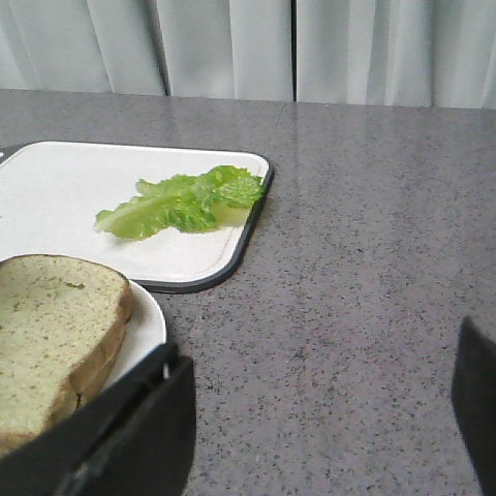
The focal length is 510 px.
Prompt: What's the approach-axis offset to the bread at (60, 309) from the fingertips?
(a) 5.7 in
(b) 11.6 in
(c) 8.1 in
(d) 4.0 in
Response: (c) 8.1 in

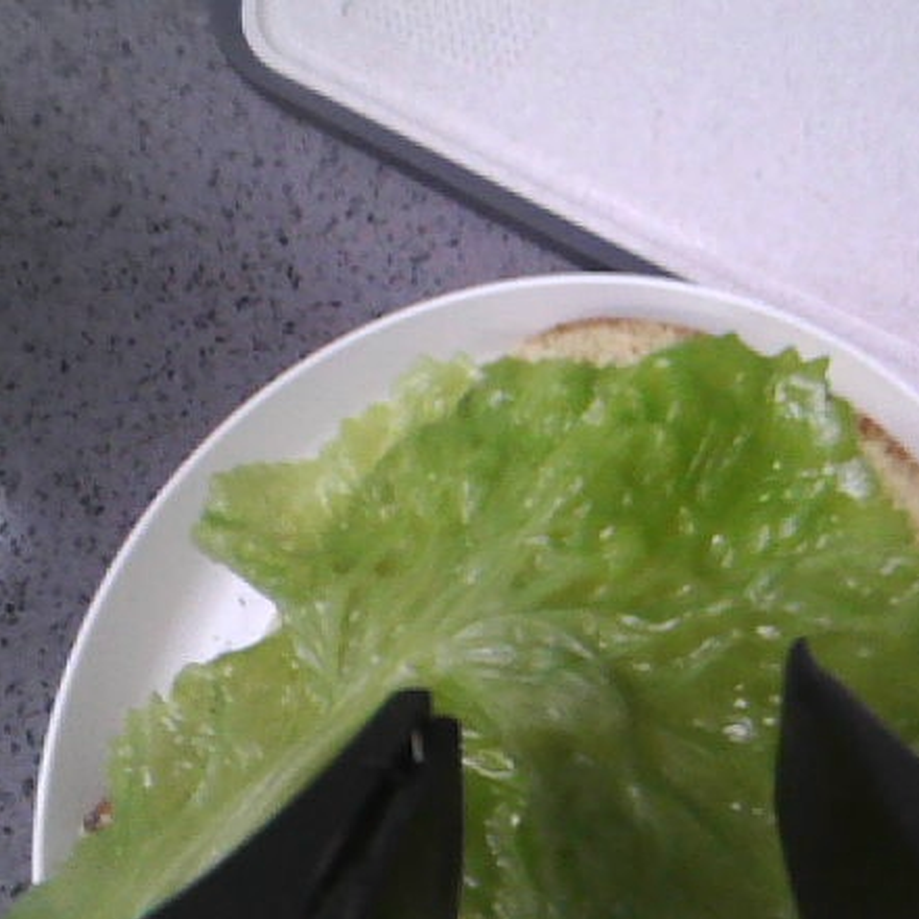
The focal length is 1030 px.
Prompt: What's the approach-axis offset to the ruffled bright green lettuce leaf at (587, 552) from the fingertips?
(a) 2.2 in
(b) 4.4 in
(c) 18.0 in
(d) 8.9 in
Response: (a) 2.2 in

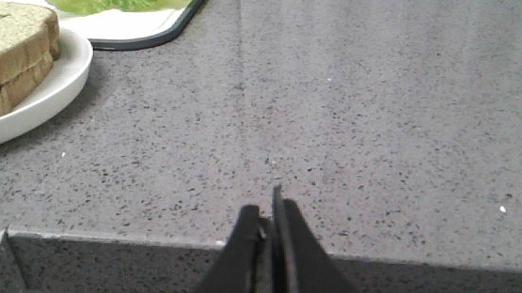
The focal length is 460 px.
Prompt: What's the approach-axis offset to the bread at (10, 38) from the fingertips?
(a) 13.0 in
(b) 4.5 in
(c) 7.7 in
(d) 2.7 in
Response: (c) 7.7 in

